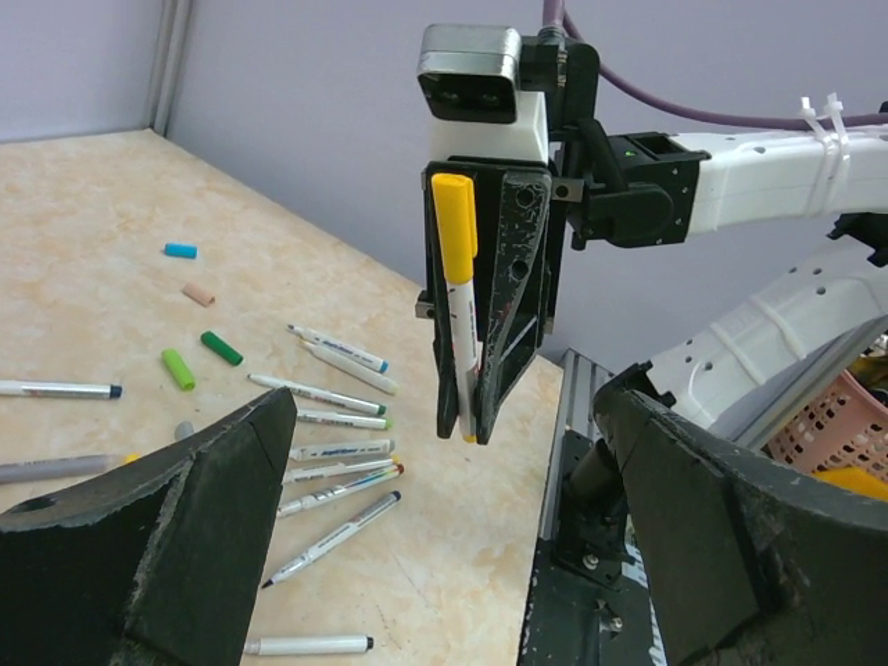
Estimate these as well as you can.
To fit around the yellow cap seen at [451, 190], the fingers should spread 1.3 centimeters.
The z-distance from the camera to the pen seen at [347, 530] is 39.9 centimeters.
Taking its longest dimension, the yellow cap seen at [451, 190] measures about 4.0 centimeters.
